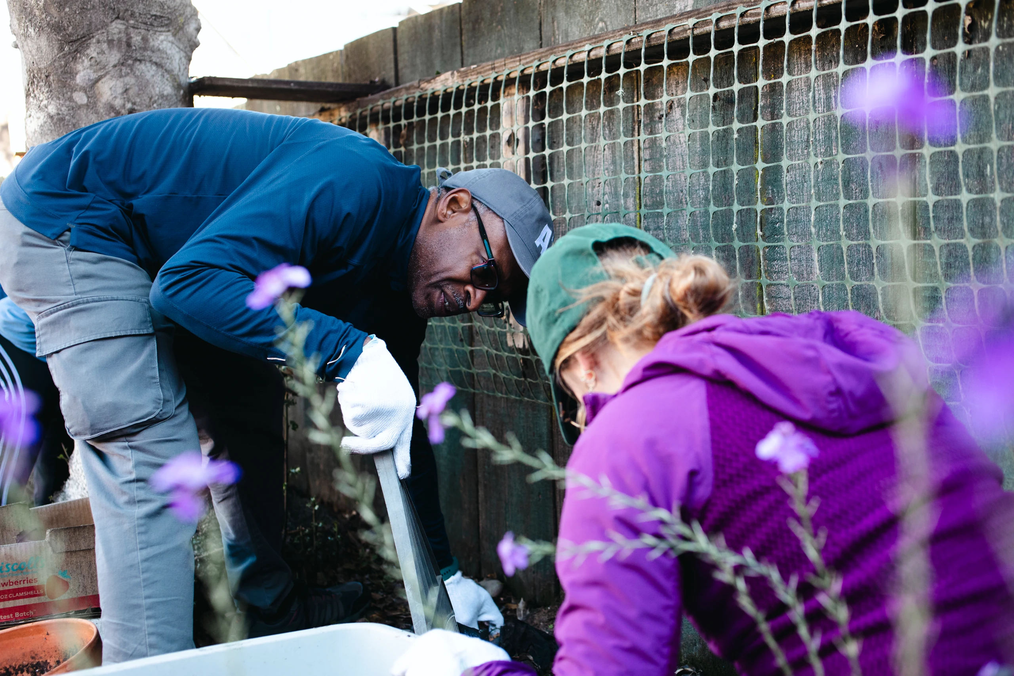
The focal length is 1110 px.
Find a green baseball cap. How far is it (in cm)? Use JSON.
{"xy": [562, 298], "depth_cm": 117.7}
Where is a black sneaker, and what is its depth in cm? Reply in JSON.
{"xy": [311, 609], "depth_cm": 207.1}
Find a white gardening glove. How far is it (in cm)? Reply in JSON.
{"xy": [378, 405], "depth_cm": 147.6}
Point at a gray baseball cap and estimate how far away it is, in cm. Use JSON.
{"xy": [512, 214], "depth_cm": 167.5}
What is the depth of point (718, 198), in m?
1.70
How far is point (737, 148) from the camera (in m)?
1.67
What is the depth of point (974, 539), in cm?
103.1
